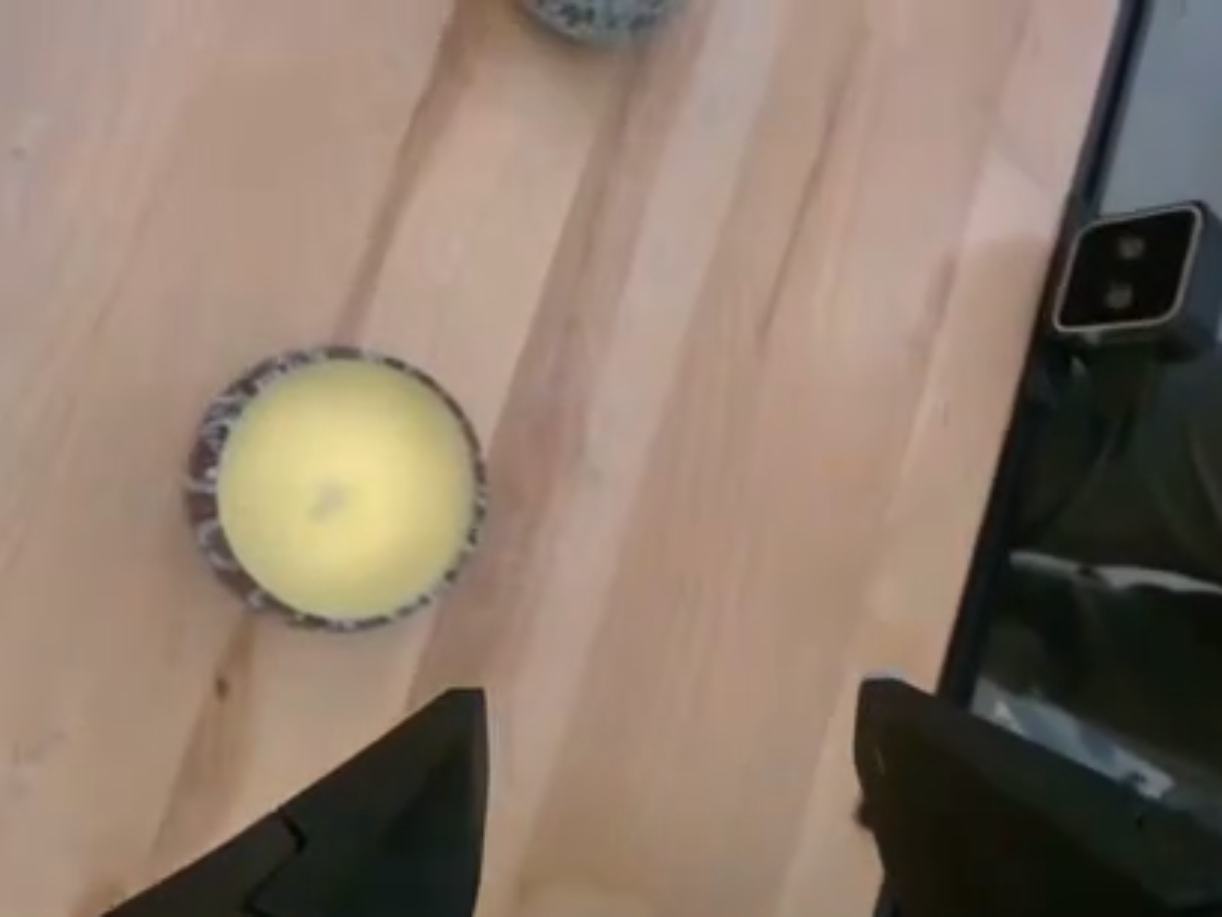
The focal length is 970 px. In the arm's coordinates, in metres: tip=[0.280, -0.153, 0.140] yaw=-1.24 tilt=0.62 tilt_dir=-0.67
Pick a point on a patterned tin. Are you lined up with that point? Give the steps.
Patterned tin: at (336, 488)
Going straight down, the gripper lands at: (347, 624)
Error right in the picture ≈ -0.002 m
Error up in the picture ≈ 0.029 m
Picture right, in the arm's axes = (cos(yaw), sin(yaw)) = (cos(-1.24), sin(-1.24)) = (0.325, -0.946)
Picture up, in the arm's axes = (-sin(yaw), cos(yaw)) = (0.946, 0.325)
Move = error right · picture right + error up · picture up = -0.002 · (0.325, -0.946) + 0.029 · (0.946, 0.325) = (0.027, 0.011) m
Goal = tip + move = (0.280, -0.153) + (0.027, 0.011) = (0.307, -0.142) m
Length of the move = √(0.027² + 0.011²) = 0.029 m
Lined up (within 0.02 m)? 0.029 ≥ 0.02, so no
